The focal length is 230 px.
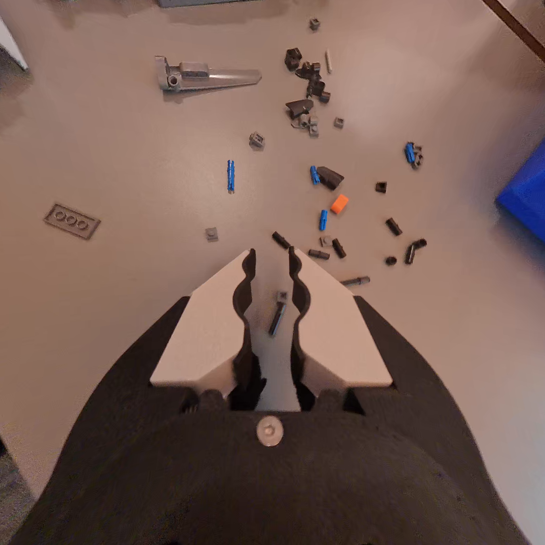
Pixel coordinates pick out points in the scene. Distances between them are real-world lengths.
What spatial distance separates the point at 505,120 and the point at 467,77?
0.059 m

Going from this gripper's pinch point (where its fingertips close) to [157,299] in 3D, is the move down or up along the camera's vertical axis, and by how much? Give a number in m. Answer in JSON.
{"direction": "down", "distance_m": 0.033}

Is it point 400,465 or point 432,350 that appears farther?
point 432,350

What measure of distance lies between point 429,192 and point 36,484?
0.343 meters

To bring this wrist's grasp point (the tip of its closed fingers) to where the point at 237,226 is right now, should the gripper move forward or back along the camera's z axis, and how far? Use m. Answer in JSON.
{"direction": "forward", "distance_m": 0.024}

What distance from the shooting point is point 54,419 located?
137mm

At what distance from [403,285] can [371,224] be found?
5.5cm

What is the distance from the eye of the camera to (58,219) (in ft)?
0.523

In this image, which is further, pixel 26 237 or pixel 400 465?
pixel 26 237

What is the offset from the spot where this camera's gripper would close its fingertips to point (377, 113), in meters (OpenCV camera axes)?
(0.098, -0.135, 0.063)

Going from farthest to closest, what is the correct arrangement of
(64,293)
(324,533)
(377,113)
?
(377,113) → (64,293) → (324,533)

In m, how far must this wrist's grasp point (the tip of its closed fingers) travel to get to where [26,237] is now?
0.169

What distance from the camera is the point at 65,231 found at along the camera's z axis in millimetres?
160

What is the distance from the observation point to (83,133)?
0.579 feet

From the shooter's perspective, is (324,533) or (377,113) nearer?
(324,533)

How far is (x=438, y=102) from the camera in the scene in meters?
0.227

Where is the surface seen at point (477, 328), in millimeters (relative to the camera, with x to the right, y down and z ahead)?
(163, 44, 182)

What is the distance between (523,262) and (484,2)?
0.314 metres

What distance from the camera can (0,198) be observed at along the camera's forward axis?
0.522 ft

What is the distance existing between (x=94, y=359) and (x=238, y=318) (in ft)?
0.414

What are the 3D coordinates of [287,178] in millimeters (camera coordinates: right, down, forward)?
(13, -79, 190)

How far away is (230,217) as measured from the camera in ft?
0.582

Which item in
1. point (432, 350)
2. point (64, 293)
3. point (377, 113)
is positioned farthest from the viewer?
point (377, 113)

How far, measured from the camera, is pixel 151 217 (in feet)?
0.557

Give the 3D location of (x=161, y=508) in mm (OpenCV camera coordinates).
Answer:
(-19, 41, 39)

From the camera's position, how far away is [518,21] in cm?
26.6

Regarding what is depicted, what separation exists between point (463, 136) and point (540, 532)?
0.316 metres
